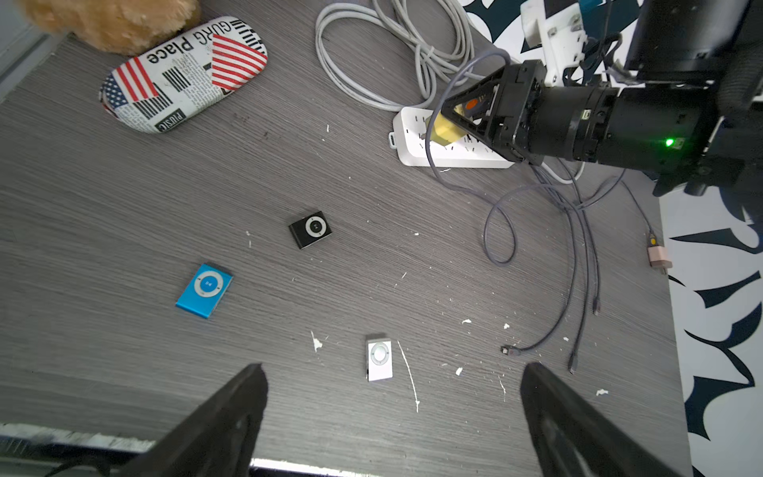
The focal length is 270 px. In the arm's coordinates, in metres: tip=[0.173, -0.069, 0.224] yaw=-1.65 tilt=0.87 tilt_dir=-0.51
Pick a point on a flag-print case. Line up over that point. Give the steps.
Flag-print case: pixel (182, 74)
Where the gripper would land: (299, 340)
Offset right in the picture ≈ -0.136 m
Offset up in the picture ≈ 0.231 m
Picture right, in the arm's axes = (cos(yaw), sin(yaw)) = (cos(-1.65), sin(-1.65)) = (-0.079, -0.997)
Picture up, in the arm's axes = (-sin(yaw), cos(yaw)) = (0.997, -0.079)
Move = offset right × picture right + offset up × picture up = -0.136 × (-0.079, -0.997) + 0.231 × (0.997, -0.079) = (0.241, 0.117) m
Goal = tip + move = (0.173, -0.069) + (0.241, 0.117) = (0.414, 0.048) m
Length of the move = √(0.241² + 0.117²) = 0.268 m
Lined up to begin with (within 0.02 m)? 0.268 ≥ 0.02, so no
